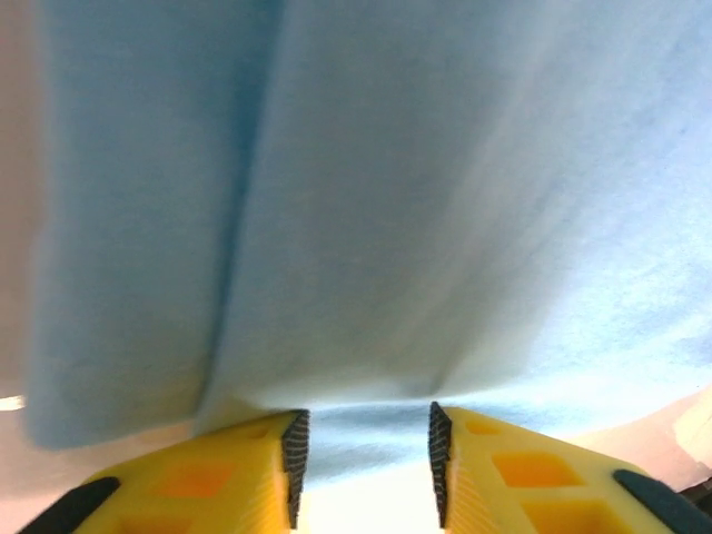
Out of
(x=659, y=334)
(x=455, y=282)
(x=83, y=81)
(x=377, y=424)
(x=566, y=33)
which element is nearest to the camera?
(x=83, y=81)

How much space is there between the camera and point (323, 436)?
4.41 inches

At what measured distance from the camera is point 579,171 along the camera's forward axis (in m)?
0.093

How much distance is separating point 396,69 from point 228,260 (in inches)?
1.55

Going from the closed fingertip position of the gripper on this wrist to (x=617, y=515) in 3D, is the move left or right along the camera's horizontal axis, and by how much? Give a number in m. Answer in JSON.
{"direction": "right", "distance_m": 0.032}

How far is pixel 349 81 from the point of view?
0.062 metres

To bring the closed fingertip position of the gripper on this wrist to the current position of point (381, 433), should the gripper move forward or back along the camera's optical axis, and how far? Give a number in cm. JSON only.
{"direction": "forward", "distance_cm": 2.9}

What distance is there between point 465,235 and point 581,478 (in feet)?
0.154

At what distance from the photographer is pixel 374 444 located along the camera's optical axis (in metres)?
0.124

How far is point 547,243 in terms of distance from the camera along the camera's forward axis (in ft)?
0.335

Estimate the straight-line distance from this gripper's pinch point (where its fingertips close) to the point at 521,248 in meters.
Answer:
0.053

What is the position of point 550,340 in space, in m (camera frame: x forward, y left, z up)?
(0.129, -0.057, -0.022)

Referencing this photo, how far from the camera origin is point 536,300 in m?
0.114

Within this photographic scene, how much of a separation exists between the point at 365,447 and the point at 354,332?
1.95 inches

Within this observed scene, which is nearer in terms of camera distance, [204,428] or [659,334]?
[204,428]

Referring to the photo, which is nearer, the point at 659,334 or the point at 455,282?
the point at 455,282

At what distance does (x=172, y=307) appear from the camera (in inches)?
2.83

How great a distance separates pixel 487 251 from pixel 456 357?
3.3cm

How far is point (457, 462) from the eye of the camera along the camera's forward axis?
7.7cm

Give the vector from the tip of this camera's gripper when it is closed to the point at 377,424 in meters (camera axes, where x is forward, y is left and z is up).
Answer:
(0.025, -0.004, -0.008)

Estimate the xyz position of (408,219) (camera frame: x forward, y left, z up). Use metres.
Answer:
(0.081, -0.010, 0.009)

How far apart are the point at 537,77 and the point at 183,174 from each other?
0.198 feet

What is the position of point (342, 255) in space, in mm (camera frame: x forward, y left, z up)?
(80, 3, 2)

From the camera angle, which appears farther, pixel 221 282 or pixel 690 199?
pixel 690 199

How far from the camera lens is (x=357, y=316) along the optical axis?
0.090 m

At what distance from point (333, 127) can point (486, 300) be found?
6.0 cm

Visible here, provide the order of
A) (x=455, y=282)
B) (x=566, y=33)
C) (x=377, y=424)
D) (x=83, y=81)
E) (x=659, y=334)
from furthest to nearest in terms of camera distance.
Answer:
1. (x=659, y=334)
2. (x=377, y=424)
3. (x=455, y=282)
4. (x=566, y=33)
5. (x=83, y=81)
